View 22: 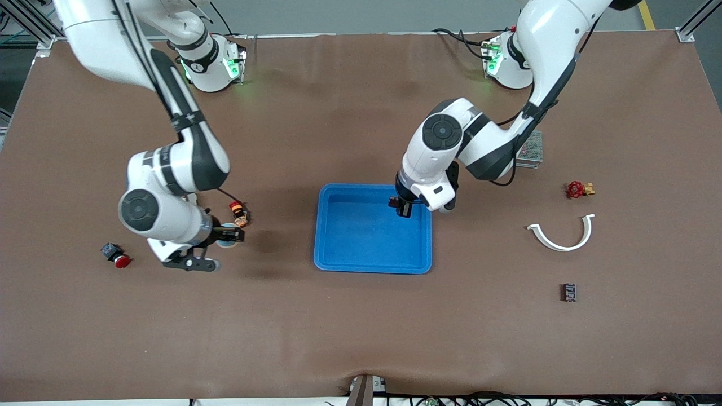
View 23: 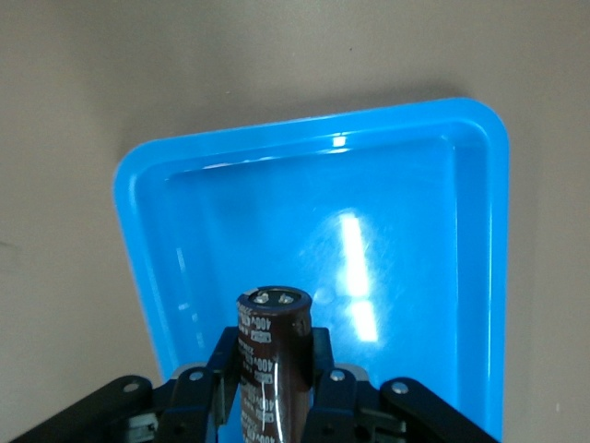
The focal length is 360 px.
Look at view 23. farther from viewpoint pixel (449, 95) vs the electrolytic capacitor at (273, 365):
Pixel (449, 95).
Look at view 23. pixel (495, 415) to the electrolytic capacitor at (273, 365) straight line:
26 centimetres.
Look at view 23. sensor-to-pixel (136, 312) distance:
29 centimetres.
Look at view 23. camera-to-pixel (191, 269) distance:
28 centimetres.
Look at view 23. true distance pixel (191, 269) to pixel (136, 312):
6 centimetres.
